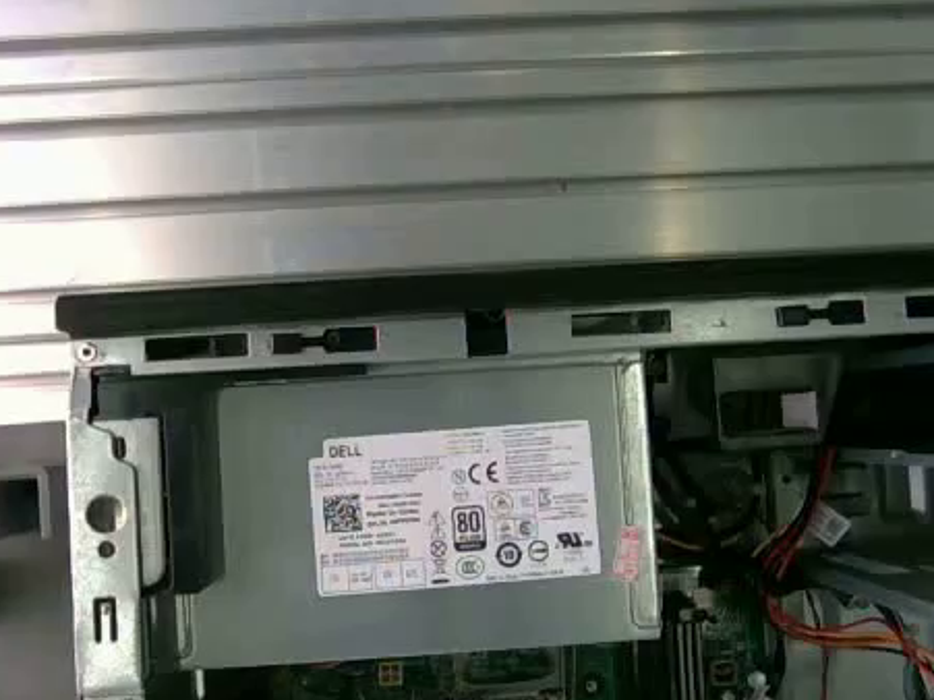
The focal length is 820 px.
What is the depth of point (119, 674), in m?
0.20
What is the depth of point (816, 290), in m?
0.22
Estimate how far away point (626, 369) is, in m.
0.22
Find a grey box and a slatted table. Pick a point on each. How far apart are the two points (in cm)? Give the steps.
Grey box: pixel (429, 516), depth ≈ 22.2 cm
Slatted table: pixel (409, 83), depth ≈ 38.5 cm
Gap across the image ≈ 18.1 cm
Depth gap = 38.5 − 22.2 = 16.3 cm
Total distance = √(gap across the image² + depth gap²) = √(18.1² + 16.3²) = 24.4 cm
